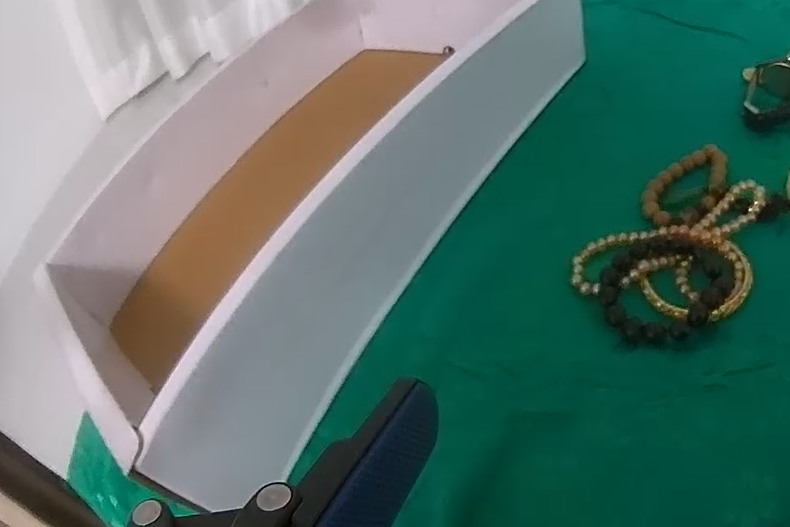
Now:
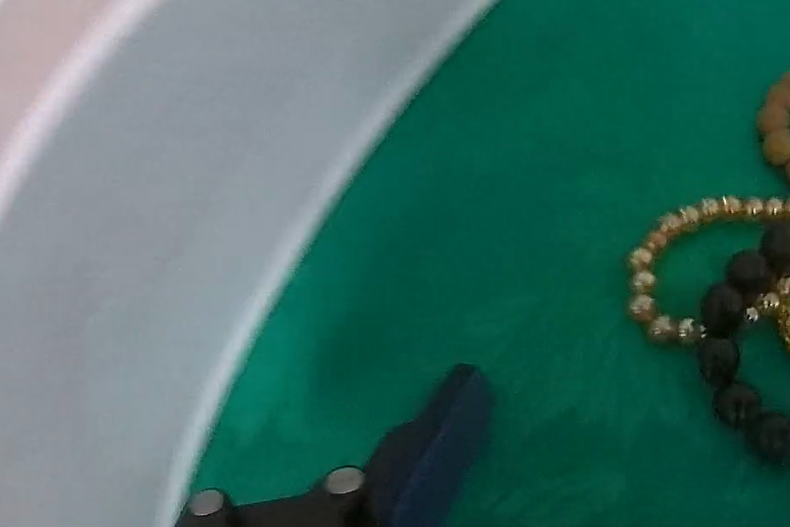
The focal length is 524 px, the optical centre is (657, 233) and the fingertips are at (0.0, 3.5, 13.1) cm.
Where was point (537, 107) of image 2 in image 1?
[531, 202]
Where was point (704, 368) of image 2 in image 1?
[602, 302]
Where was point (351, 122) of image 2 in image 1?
[434, 219]
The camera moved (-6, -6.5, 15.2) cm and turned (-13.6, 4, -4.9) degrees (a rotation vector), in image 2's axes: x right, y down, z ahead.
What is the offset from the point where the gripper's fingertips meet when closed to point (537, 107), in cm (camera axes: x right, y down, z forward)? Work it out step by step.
Match in image 1: (531, 202)
Lens distortion: small
Corrected for the turn = (531, 202) rotated by (13.6, -4, 4.9) degrees = (493, 58)
Parallax in y = 58 - 107 = -49 px
Pixels from centre = 58 - 233 = -175 px
Depth = (focal length * move down - pixels from centre * move ahead) / parallax = (524 * (-6.5) - (-175) * 15.2) / (-49) = (-3406 - (-2660)) / (-49) = -746 / (-49) = 15.2 cm
Right of the camera ≈ -3.7 cm
Down from the camera ≈ -3.8 cm
From the fingertips = (right, down, depth) - fingertips = (-3.7, -3.8, 15.2) - (0.0, 3.5, 13.1) = (-3.7, -7.3, 2.1) cm
Would closing now pinch that exact spot? no
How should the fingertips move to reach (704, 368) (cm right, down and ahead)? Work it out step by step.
Match in image 1: (602, 302)
Lens distortion: small
Corrected for the turn = (602, 302) rotated by (13.6, -4, 4.9) degrees = (564, 171)
Parallax in y = 171 - 368 = -197 px
Pixels from centre = 171 - 233 = -62 px
Depth = (focal length * move down - pixels from centre * move ahead) / parallax = (524 * (-6.5) - (-62) * 15.2) / (-197) = (-3406 - (-942.4)) / (-197) = -2463.6 / (-197) = 12.5 cm
Right of the camera = (x - centre x) * depth / focal length = (704 - 657) * 12.5 / 524 = 1.1 cm
Down from the camera = (y - centre y) * depth / focal length = (368 - 233) * 12.5 / 524 = 3.2 cm
From the fingertips = (right, down, depth) - fingertips = (1.1, 3.2, 12.5) - (0.0, 3.5, 13.1) = (1.1, -0.3, -0.6) cm
Would closing now pinch that exact spot? yes
